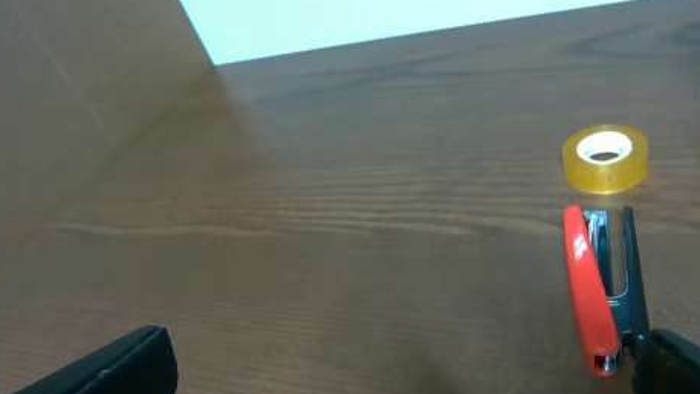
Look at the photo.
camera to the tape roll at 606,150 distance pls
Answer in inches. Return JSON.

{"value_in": 13.5}

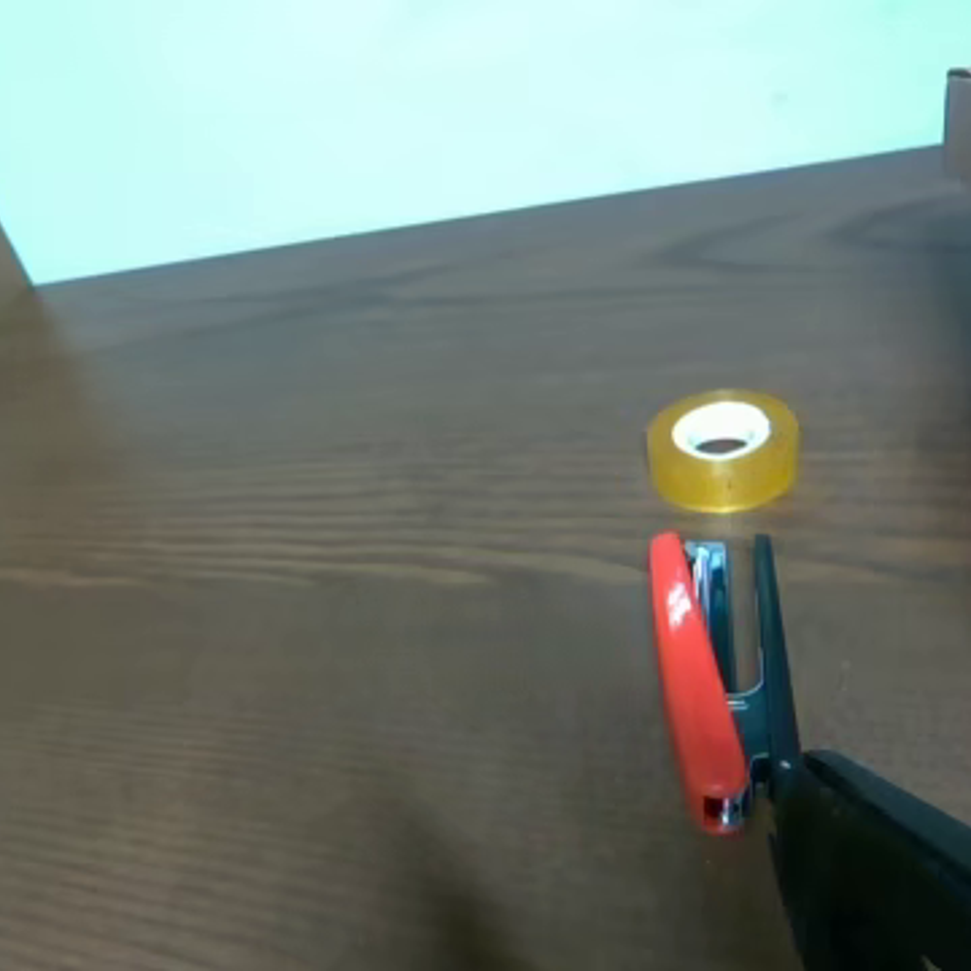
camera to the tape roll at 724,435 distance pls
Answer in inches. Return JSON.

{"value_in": 13.5}

